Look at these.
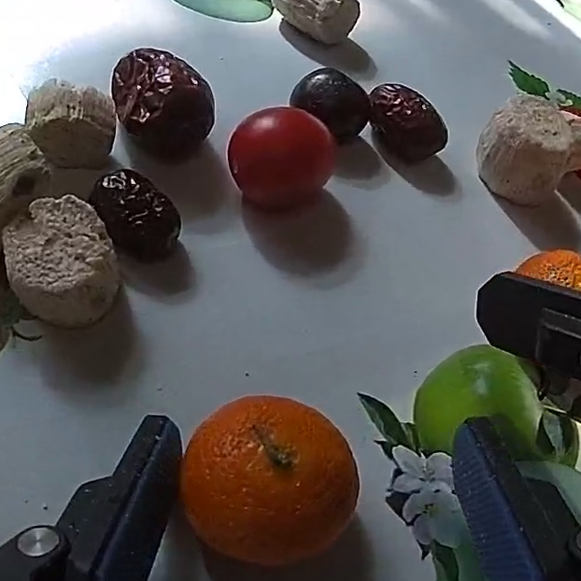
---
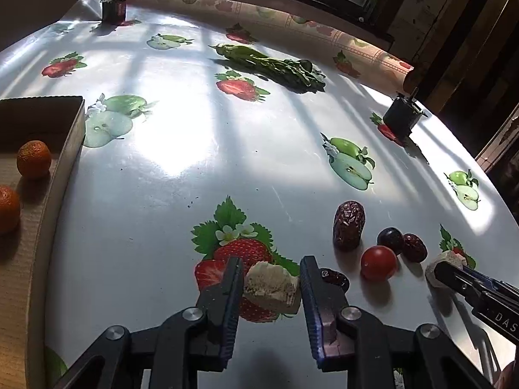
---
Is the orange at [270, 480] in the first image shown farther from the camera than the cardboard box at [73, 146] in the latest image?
nope
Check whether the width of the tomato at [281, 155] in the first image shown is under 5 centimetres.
yep
